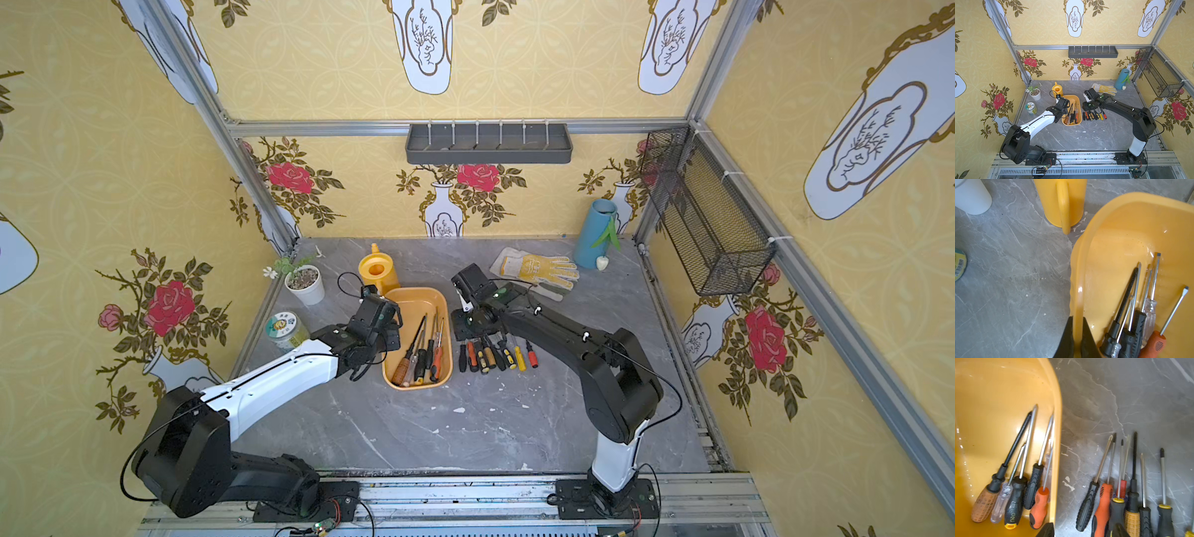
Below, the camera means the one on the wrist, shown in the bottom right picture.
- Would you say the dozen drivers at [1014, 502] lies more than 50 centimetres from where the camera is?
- No
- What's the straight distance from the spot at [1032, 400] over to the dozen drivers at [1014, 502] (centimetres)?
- 13.7 centimetres
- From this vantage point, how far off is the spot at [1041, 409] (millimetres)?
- 177 millimetres
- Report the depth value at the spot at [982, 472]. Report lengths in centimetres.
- 20.4 centimetres
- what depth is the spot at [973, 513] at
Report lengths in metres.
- 0.189 metres
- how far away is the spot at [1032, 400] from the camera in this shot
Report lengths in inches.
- 6.9 inches
